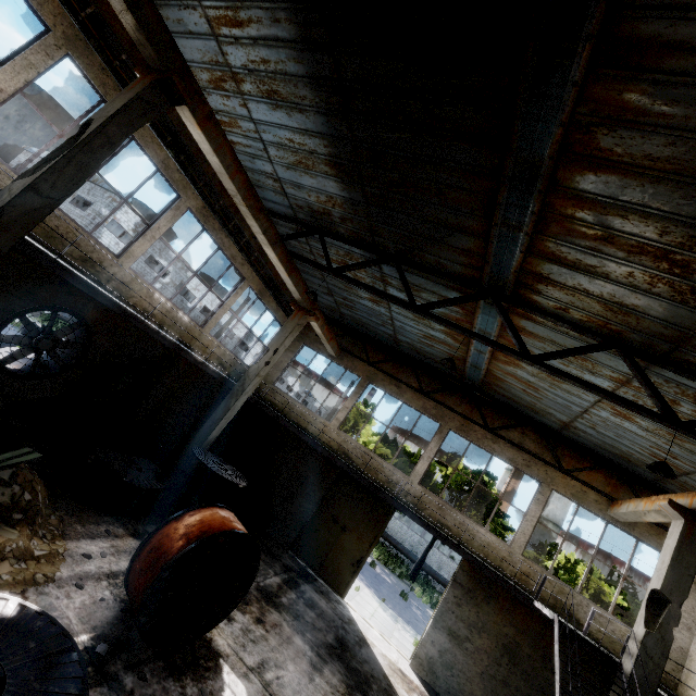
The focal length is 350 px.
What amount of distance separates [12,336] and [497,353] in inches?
537

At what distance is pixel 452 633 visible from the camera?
11570mm

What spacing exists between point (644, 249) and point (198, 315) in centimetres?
4216

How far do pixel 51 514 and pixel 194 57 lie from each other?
1040cm

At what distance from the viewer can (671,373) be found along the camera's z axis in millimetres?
7551

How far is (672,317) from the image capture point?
6.42 meters

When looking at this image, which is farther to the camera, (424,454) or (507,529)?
(507,529)

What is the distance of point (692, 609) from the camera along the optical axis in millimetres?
10586

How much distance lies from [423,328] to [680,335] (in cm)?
737

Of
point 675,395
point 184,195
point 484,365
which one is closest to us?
point 675,395

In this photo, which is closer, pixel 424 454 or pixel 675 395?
pixel 675 395

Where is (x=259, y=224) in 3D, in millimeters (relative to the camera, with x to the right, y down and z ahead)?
(-2410, -3356, 9461)

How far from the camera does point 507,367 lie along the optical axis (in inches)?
463

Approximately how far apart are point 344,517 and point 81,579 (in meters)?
9.74

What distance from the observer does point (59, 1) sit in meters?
6.86

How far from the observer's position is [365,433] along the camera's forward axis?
30391 mm

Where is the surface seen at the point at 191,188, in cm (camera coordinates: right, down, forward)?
(-479, -489, 1068)

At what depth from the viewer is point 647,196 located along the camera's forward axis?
507cm

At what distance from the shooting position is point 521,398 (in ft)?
42.9

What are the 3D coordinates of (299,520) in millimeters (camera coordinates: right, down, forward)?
(-1972, 7023, 14180)

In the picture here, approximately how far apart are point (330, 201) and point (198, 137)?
358 cm

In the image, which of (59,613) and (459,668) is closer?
(59,613)

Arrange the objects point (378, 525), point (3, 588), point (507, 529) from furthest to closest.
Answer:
point (507, 529) → point (378, 525) → point (3, 588)
